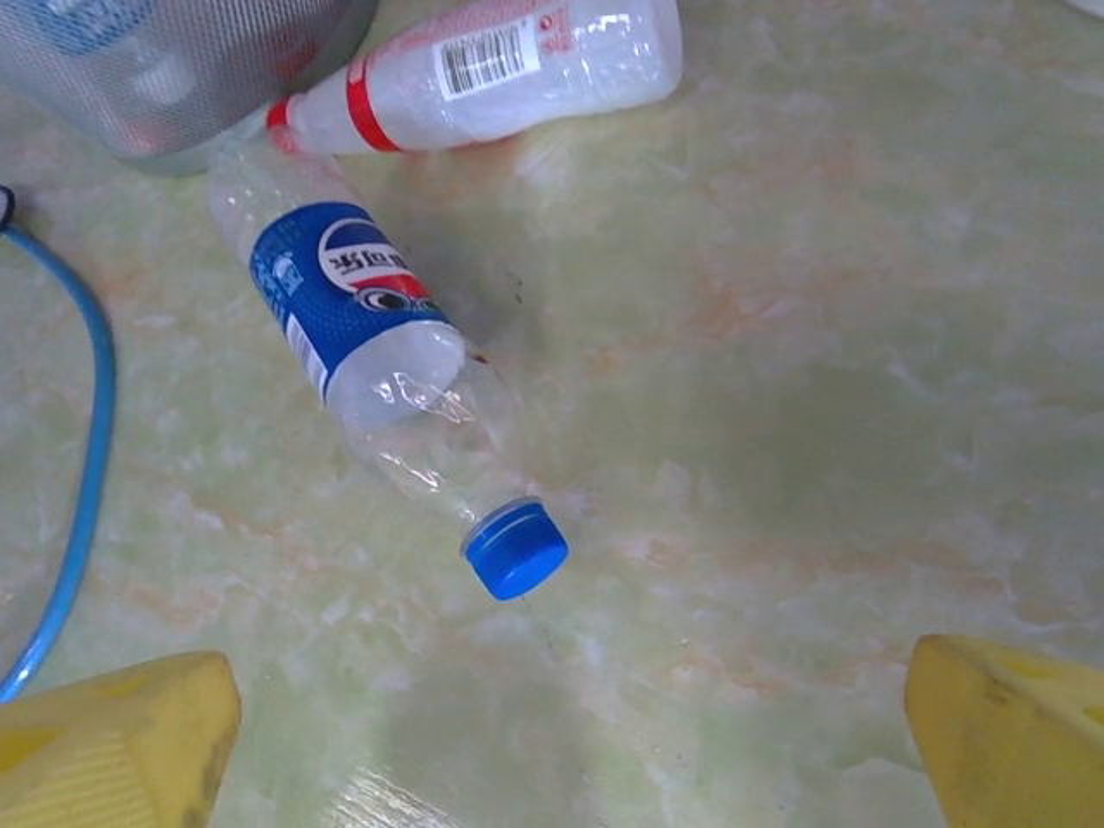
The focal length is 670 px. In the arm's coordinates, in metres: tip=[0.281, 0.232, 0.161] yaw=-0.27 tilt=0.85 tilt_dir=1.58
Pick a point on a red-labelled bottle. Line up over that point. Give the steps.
Red-labelled bottle: pixel (482, 78)
Spot straight below the gripper: (706, 674)
Offset right in the picture ≈ -0.061 m
Offset up in the picture ≈ 0.230 m
Picture right, in the arm's axes = (cos(yaw), sin(yaw)) = (cos(-0.27), sin(-0.27)) = (0.964, -0.267)
Picture up, in the arm's axes = (-sin(yaw), cos(yaw)) = (0.267, 0.964)
Move = offset right × picture right + offset up × picture up = -0.061 × (0.964, -0.267) + 0.230 × (0.267, 0.964) = (0.003, 0.238) m
New position = tip + move = (0.281, 0.232) + (0.003, 0.238) = (0.284, 0.470) m
Length of the move = √(0.003² + 0.238²) = 0.238 m
Lined up to begin with (within 0.02 m)? 0.238 ≥ 0.02, so no
